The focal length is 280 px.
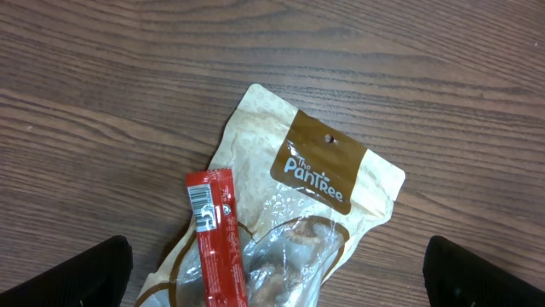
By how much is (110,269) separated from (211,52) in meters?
0.18

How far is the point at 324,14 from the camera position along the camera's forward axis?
23.2cm

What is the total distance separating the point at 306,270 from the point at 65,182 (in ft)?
0.64

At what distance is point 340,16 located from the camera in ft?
0.77

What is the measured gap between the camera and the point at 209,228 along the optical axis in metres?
0.20

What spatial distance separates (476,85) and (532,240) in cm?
16.2

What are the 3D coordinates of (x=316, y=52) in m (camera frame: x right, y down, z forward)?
(0.036, -0.085, 0.232)

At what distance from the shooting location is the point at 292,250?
0.21 m

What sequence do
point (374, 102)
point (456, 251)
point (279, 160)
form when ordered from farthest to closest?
1. point (374, 102)
2. point (279, 160)
3. point (456, 251)

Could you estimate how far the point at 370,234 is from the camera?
0.24m

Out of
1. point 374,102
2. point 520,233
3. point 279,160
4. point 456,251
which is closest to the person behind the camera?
point 456,251

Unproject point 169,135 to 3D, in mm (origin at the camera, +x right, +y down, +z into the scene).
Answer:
(-82, -15, 217)

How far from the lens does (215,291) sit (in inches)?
7.55

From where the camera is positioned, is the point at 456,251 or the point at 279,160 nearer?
the point at 456,251

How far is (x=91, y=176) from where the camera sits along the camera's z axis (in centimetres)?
21.0

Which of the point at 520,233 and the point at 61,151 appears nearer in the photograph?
the point at 61,151

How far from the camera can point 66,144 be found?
0.21 m

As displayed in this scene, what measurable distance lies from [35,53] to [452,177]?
0.36 m

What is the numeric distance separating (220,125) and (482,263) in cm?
18.7

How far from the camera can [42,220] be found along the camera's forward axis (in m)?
0.21

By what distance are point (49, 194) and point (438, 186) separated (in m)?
0.32

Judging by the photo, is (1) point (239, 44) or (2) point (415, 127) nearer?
(1) point (239, 44)

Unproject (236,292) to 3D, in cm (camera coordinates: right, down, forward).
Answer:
(-2.6, 9.8, 19.4)
